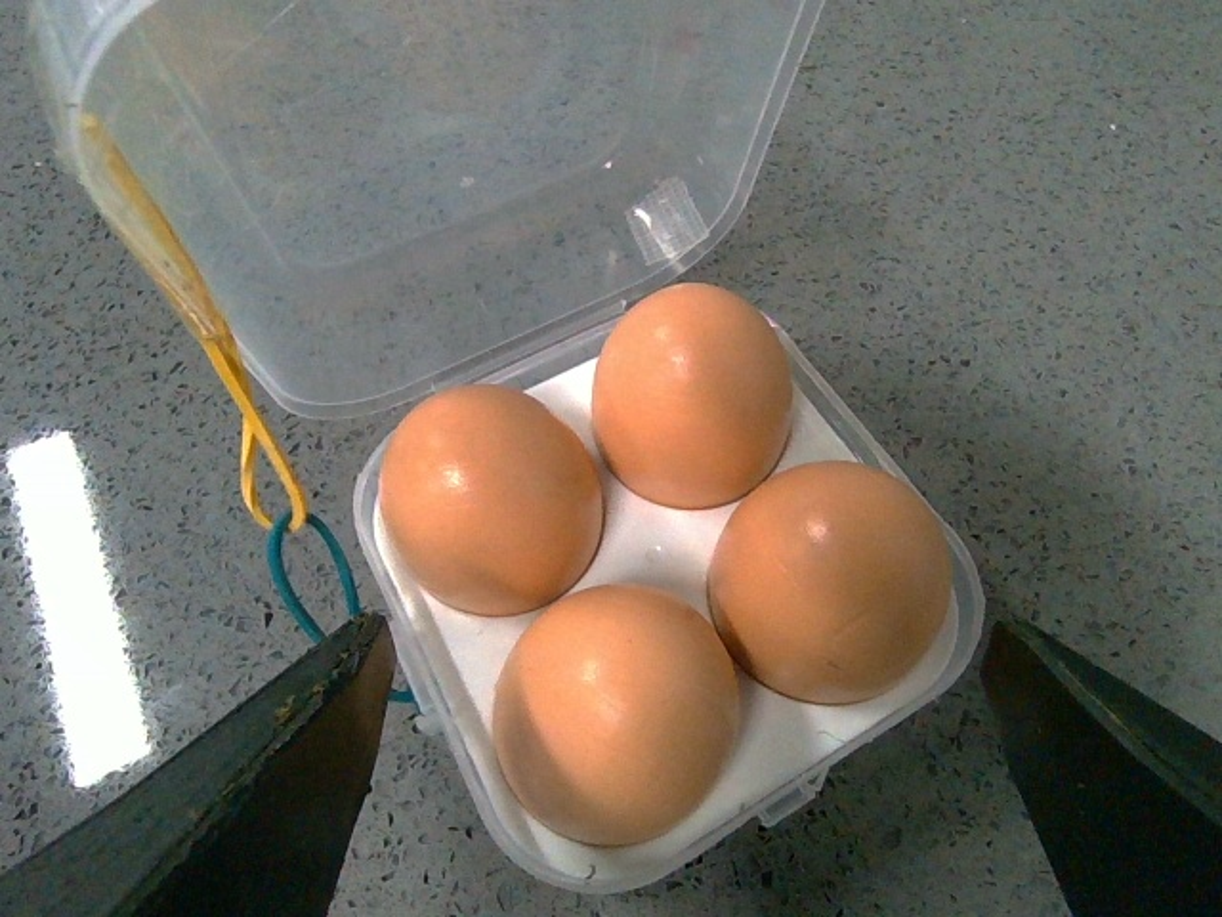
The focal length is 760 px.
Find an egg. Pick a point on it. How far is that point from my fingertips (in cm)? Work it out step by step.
Where the fingertips would meet: at (672, 639), depth ≈ 10.0 cm
Egg: at (829, 572), depth ≈ 11.9 cm
Ahead = object depth - fingertip depth = 11.9 - 10.0 = 1.9 cm
Right of the fingertips ≈ 2.6 cm
Down from the fingertips ≈ -0.6 cm
Total distance = sqrt(ahead^2 + right^2 + down^2) = sqrt(1.9^2 + 2.6^2 + (-0.6)^2) = 3.3 cm
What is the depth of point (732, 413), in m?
0.14
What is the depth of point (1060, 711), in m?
0.08
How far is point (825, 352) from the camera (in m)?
0.21
